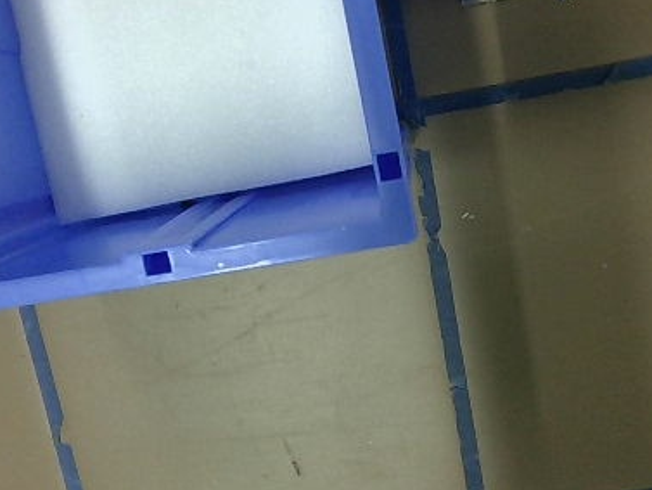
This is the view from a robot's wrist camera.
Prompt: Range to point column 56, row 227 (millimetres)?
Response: About 414 mm from the camera.

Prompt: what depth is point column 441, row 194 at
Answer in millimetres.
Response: Maybe 432 mm.

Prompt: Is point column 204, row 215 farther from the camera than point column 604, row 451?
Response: nope

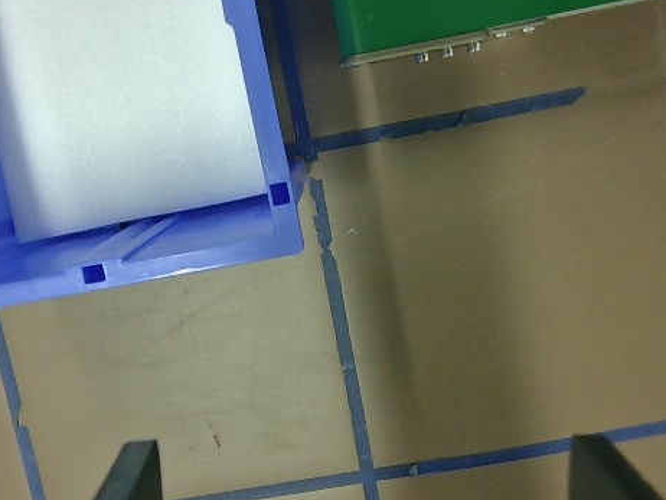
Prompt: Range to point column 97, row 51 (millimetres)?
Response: About 397 mm from the camera.

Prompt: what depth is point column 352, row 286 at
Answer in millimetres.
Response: Maybe 461 mm.

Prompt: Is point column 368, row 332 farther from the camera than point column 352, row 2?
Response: yep

